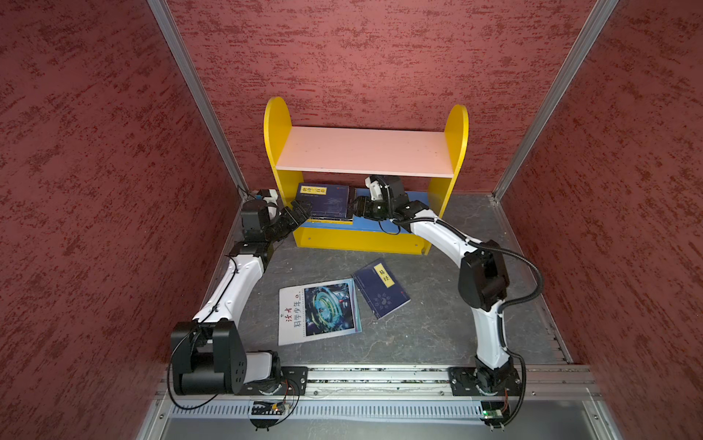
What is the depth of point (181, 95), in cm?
84.3
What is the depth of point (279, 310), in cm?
88.2
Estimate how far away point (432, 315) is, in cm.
88.3
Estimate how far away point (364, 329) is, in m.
0.848
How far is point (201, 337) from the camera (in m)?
0.452
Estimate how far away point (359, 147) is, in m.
0.799
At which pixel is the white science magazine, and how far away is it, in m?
(314, 311), 0.880 m
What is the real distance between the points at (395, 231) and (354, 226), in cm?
18.5
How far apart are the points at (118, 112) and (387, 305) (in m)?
0.892
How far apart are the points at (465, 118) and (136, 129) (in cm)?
83.2
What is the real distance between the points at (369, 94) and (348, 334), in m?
0.803
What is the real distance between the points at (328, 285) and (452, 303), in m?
0.432
